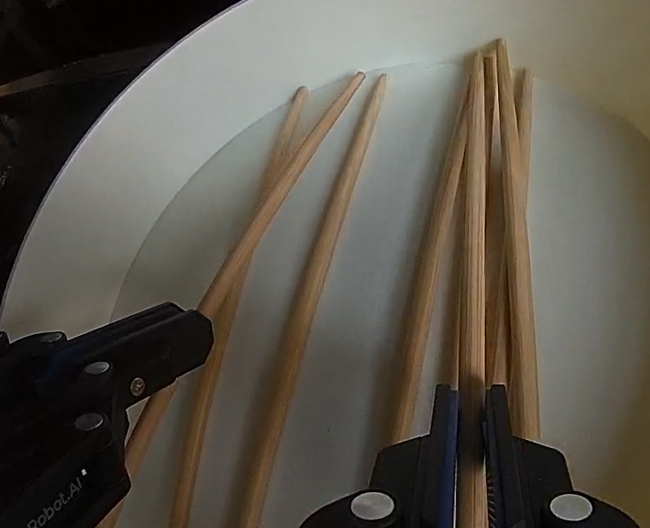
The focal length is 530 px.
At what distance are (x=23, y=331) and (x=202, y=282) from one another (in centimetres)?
8.5

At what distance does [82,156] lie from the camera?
8.44 inches

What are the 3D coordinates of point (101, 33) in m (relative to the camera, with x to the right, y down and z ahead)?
(-0.201, -0.189, 0.389)

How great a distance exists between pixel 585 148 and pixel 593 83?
0.026 meters

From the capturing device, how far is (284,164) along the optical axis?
0.743ft

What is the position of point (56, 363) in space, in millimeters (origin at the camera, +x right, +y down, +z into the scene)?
(-78, 26, 133)

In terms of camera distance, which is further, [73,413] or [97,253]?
[97,253]

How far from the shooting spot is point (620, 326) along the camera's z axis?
139 millimetres

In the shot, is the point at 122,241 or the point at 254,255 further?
the point at 122,241

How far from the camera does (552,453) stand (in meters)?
0.086

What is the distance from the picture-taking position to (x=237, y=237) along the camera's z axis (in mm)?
220

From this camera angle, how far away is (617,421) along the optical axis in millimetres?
129

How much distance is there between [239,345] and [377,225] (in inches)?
2.71

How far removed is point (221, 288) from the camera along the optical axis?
0.674ft

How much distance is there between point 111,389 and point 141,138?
5.55 inches

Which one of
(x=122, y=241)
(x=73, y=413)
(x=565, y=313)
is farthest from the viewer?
(x=122, y=241)

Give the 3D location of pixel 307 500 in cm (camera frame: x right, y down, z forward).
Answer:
(-0.9, 7.6, 16.0)

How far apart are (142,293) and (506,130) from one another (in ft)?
0.564

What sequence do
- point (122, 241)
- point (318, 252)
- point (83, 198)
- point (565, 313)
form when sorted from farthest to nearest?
point (122, 241)
point (83, 198)
point (318, 252)
point (565, 313)

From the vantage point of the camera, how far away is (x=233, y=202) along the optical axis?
0.231 m

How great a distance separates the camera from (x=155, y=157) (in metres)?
0.238

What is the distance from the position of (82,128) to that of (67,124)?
0.034 meters

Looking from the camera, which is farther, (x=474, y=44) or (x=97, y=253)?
(x=97, y=253)
